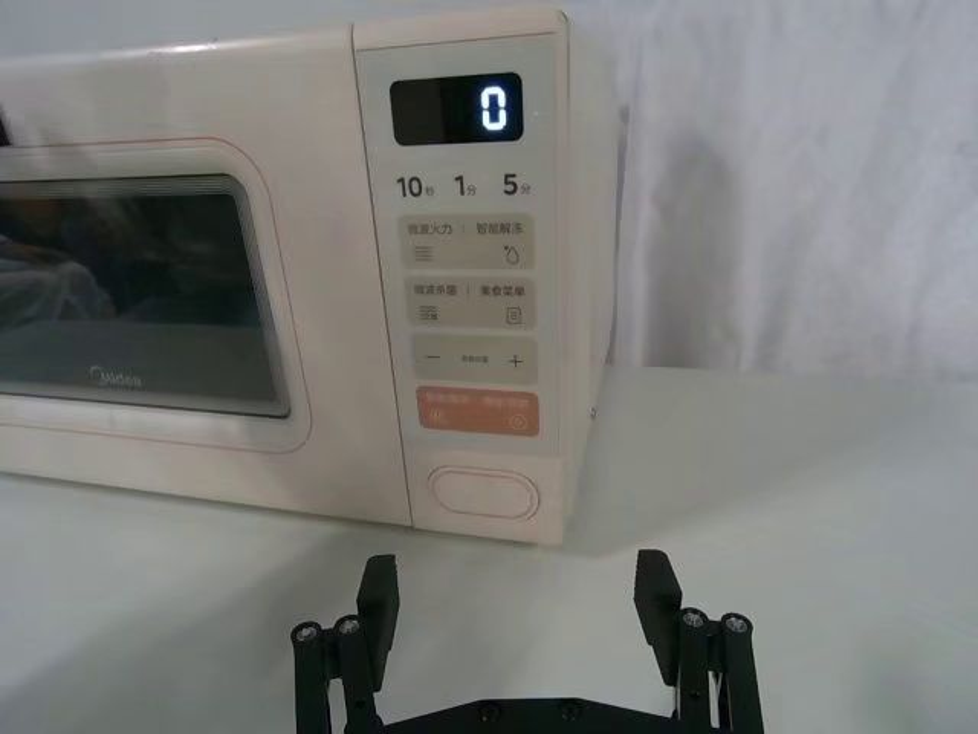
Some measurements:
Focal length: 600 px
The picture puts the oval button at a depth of 304 mm.
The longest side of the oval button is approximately 56 mm.
